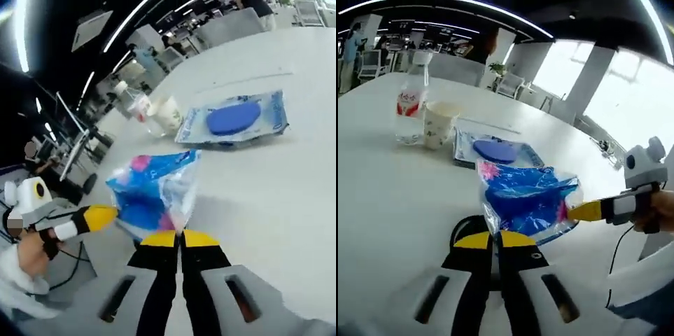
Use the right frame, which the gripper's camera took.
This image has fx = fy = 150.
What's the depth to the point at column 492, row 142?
366 millimeters

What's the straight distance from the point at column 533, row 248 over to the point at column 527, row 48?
6217 millimeters

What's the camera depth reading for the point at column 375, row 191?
147 millimeters

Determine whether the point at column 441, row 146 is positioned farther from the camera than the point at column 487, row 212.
Yes

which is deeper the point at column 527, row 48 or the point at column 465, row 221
The point at column 527, row 48

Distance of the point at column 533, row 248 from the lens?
85 millimeters

